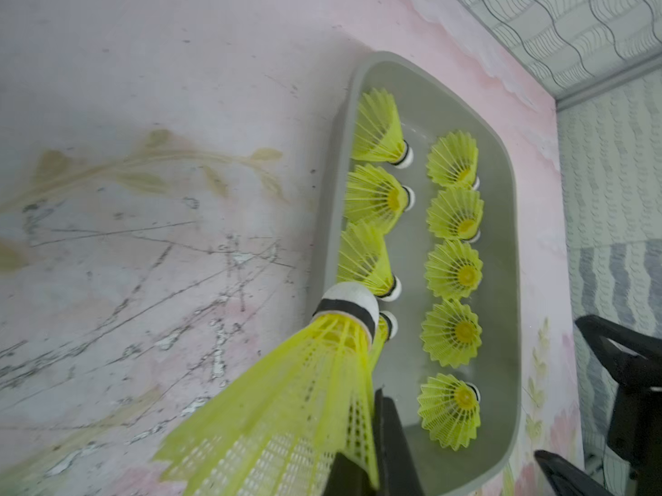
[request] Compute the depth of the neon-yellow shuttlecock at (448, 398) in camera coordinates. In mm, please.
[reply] 336 millimeters
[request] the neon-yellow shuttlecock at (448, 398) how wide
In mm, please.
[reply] 61 millimeters
